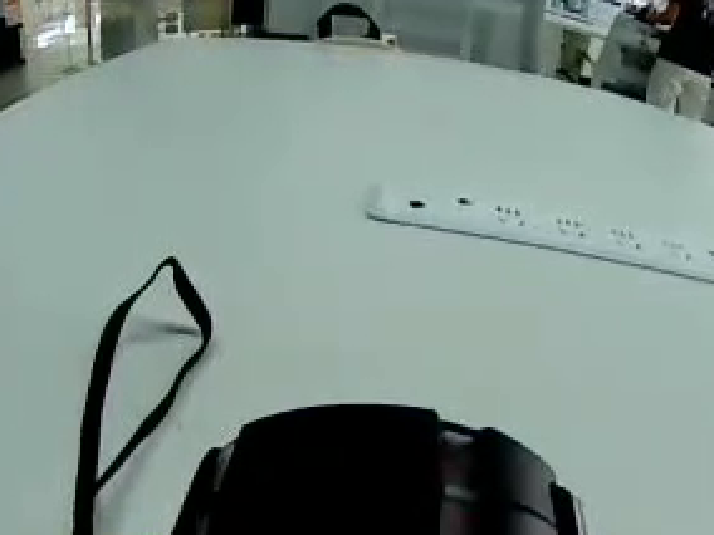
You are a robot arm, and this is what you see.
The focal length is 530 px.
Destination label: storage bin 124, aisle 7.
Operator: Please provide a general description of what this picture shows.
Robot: The picture shows a pale tabletop with a white power strip and a black strap on it, a dark device in the foreground, and part of a person in an indoor space in the background.
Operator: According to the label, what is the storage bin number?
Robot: The storage bin number is 124.
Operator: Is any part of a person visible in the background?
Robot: Yes, at the upper right.
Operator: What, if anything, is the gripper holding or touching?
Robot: No object can be clearly seen in the grasp of the gripper.
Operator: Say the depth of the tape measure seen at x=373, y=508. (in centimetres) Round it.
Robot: 7
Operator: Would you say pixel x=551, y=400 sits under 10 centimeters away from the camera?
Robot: Nope.
